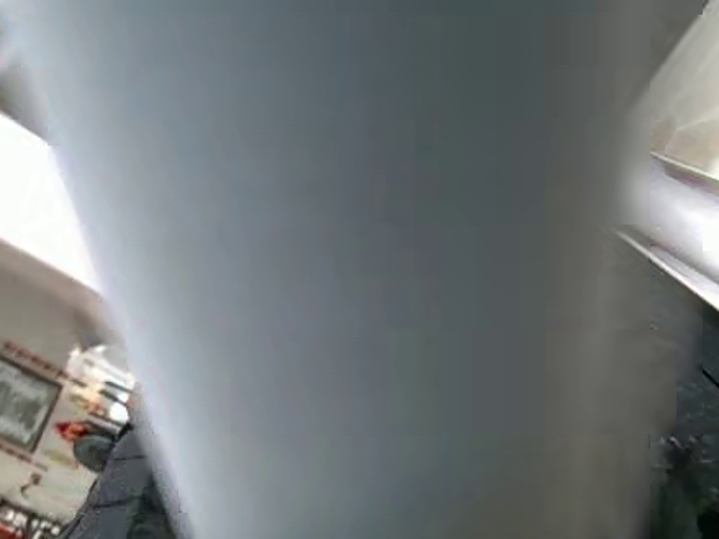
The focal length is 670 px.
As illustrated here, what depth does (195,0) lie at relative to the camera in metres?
0.043

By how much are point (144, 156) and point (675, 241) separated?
1.060ft

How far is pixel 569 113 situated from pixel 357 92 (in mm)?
16

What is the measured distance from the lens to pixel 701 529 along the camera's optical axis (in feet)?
0.203

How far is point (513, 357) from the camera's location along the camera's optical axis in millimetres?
55

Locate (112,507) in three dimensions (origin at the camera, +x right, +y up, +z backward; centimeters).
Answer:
(-2.5, -2.4, -6.5)

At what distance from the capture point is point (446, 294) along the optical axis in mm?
51

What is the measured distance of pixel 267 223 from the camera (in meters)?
0.048

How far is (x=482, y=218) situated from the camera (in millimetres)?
49

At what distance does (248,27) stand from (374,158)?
0.012 metres

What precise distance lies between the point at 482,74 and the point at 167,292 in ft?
0.093

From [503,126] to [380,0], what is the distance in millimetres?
12

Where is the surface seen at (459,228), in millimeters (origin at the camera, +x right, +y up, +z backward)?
(7, 3, -49)

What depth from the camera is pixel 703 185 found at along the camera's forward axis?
1.096 feet

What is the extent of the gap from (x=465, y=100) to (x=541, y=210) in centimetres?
1.1

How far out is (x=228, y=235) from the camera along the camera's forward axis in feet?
0.158

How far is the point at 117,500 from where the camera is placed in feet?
0.214

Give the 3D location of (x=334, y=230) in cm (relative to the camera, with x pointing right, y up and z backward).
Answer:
(-0.2, 0.3, -4.8)
